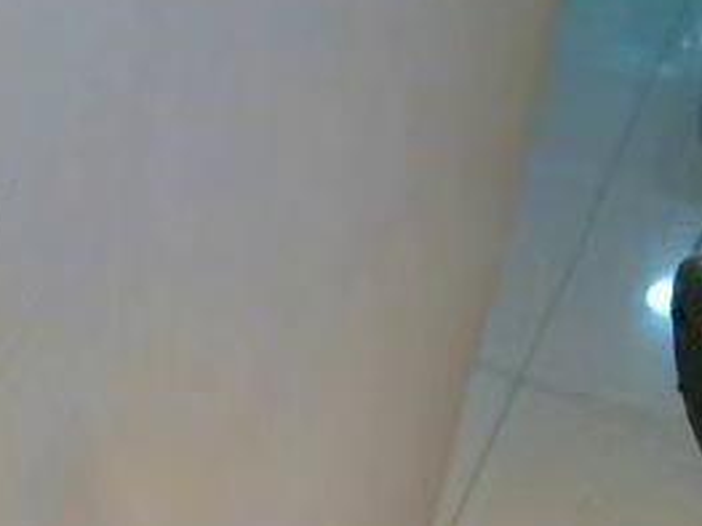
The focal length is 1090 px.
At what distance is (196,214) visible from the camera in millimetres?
275

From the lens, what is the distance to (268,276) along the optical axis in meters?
0.34

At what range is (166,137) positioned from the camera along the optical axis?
245 mm

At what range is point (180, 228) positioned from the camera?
266 mm

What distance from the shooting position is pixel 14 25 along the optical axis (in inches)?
6.94
